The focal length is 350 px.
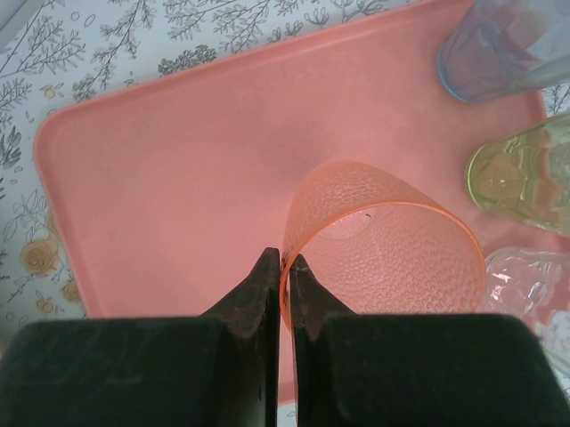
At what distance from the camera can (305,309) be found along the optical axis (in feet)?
0.27

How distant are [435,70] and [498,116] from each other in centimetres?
6.1

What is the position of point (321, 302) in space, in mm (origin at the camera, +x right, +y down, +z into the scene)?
(10, 22, 88)

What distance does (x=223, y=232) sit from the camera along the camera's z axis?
0.906ft

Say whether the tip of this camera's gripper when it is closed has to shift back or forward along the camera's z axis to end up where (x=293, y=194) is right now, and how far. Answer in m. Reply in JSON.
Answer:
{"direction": "forward", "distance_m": 0.125}

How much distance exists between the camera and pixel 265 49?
264 millimetres

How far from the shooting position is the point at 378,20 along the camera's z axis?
263 mm

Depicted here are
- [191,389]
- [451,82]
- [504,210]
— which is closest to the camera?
[191,389]

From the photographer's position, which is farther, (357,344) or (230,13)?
(230,13)

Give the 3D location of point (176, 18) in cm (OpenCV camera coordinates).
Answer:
(-8.1, -15.1, 26.6)

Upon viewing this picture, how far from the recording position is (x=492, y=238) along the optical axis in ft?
0.91

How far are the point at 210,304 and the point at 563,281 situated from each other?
286 millimetres

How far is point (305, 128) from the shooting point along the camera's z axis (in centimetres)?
27.0

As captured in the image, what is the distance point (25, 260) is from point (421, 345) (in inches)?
13.15

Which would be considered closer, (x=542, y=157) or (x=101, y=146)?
(x=542, y=157)

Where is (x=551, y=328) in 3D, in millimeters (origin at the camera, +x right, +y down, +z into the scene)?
(221, 94, 282)

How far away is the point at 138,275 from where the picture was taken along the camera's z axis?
0.913ft

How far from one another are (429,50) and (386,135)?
7.3 centimetres

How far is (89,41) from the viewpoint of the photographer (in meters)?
0.27

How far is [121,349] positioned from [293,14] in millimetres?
289

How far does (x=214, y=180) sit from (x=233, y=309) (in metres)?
0.20

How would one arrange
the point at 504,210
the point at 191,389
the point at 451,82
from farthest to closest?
the point at 451,82 > the point at 504,210 > the point at 191,389

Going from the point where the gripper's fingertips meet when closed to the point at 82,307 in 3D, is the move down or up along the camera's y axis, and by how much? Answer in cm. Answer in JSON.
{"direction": "down", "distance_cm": 5.8}

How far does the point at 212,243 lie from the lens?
277mm

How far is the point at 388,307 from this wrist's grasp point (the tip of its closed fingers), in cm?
5.6

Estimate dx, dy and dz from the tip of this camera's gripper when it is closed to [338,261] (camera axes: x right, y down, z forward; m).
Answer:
(0.031, 0.008, 0.048)

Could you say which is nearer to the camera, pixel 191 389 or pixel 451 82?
pixel 191 389
